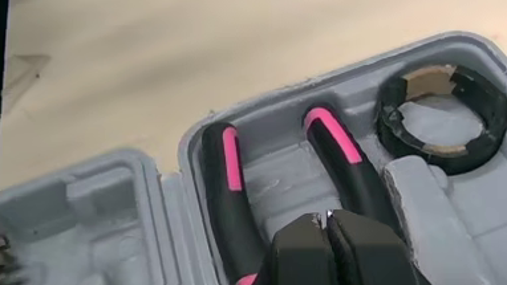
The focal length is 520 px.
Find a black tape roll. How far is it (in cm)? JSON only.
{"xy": [454, 81], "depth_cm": 19.1}
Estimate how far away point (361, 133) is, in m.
0.20
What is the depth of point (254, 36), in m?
0.27
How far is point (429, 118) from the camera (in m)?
0.19
